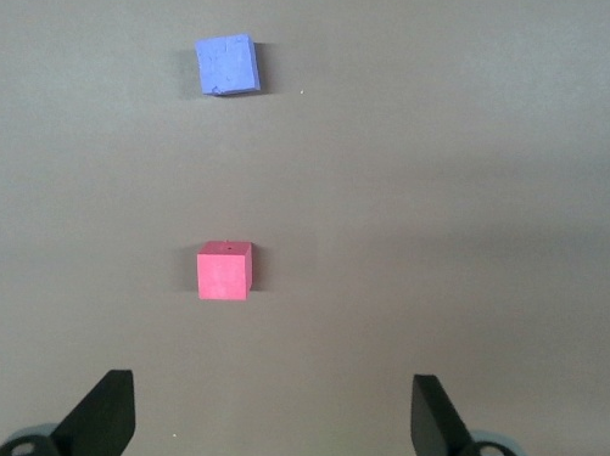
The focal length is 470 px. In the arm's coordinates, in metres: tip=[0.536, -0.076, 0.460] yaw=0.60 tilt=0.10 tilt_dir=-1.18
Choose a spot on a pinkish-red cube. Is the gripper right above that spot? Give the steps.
Pinkish-red cube: at (222, 260)
Where the gripper would land: (302, 206)
Offset right in the picture ≈ -0.099 m
Offset up in the picture ≈ -0.057 m
Picture right, in the arm's axes = (cos(yaw), sin(yaw)) = (cos(0.60), sin(0.60)) = (0.825, 0.565)
Picture up, in the arm's axes = (-sin(yaw), cos(yaw)) = (-0.565, 0.825)
Move = offset right * picture right + offset up * picture up = -0.099 * (0.825, 0.565) + (-0.057) * (-0.565, 0.825) = (-0.049, -0.103) m
New position = tip + move = (0.536, -0.076) + (-0.049, -0.103) = (0.487, -0.179) m
Length of the move = sqrt((-0.049)^2 + (-0.103)^2) = 0.114 m
Lined up (within 0.02 m)? 0.114 >= 0.02, so no
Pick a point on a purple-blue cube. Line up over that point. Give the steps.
Purple-blue cube: at (228, 58)
Where the gripper would land: (302, 206)
Offset right in the picture ≈ -0.078 m
Offset up in the picture ≈ 0.178 m
Picture right, in the arm's axes = (cos(yaw), sin(yaw)) = (cos(0.60), sin(0.60)) = (0.825, 0.565)
Picture up, in the arm's axes = (-sin(yaw), cos(yaw)) = (-0.565, 0.825)
Move = offset right * picture right + offset up * picture up = -0.078 * (0.825, 0.565) + 0.178 * (-0.565, 0.825) = (-0.165, 0.103) m
New position = tip + move = (0.536, -0.076) + (-0.165, 0.103) = (0.371, 0.027) m
Length of the move = sqrt((-0.165)^2 + 0.103^2) = 0.195 m
Lined up to begin with (within 0.02 m)? 0.195 >= 0.02, so no
